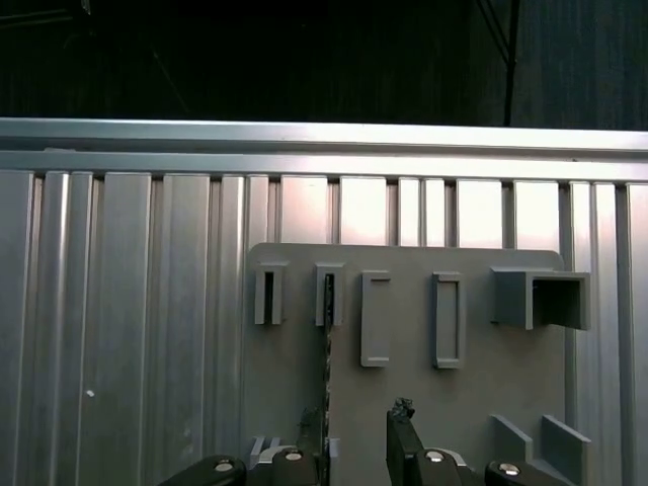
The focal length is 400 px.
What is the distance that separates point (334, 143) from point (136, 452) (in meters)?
0.243

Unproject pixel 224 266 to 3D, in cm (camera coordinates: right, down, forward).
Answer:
(-6.5, 1.2, 26.7)

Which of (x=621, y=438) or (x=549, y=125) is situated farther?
(x=549, y=125)

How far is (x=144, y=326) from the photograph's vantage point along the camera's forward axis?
26.4 centimetres

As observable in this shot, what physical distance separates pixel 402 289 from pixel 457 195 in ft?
0.246

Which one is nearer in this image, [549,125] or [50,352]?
[50,352]

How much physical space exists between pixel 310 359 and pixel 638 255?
9.29 inches

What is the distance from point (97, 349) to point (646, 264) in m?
0.376

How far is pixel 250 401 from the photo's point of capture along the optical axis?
258mm

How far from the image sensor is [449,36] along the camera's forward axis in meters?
1.111

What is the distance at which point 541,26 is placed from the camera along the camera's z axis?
112.3 centimetres

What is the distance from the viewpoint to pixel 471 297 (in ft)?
0.862

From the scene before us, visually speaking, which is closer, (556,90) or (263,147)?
(263,147)

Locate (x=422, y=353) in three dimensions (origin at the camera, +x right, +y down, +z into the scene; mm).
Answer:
(65, 68, 260)

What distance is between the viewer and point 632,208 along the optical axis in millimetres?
275

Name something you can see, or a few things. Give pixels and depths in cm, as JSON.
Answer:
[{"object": "grey fixture plate", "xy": [477, 384], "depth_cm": 26.0}]

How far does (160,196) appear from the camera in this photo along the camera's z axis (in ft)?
0.888

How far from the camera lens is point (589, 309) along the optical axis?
0.226 metres
